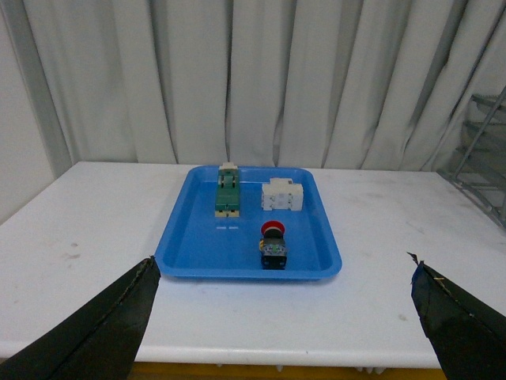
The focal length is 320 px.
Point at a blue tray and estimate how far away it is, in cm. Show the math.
Position in the image: (202, 245)
Opposite edges: (168, 221), (328, 224)
Apparent size = √((328 − 168)² + (224 − 221)²) = 160 px
Physical size ≈ 25.7 cm
Distance = focal length × physical size ÷ apparent size = 320 × 25.7 ÷ 160 = 51.4 cm
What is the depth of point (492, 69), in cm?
61.1
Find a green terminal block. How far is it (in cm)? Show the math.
Position in the image: (227, 206)
Opposite edges: (217, 189), (239, 189)
Apparent size = 239 − 217 = 22 px
Physical size ≈ 4.2 cm
Distance = focal length × physical size ÷ apparent size = 320 × 4.2 ÷ 22 = 61.1 cm
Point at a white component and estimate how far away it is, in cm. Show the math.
Position in the image: (281, 194)
Opposite edges: (262, 194), (303, 194)
Apparent size = 303 − 262 = 41 px
Physical size ≈ 7.6 cm
Distance = focal length × physical size ÷ apparent size = 320 × 7.6 ÷ 41 = 59.3 cm
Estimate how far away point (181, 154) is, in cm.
73.5
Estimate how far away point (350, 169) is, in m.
0.766
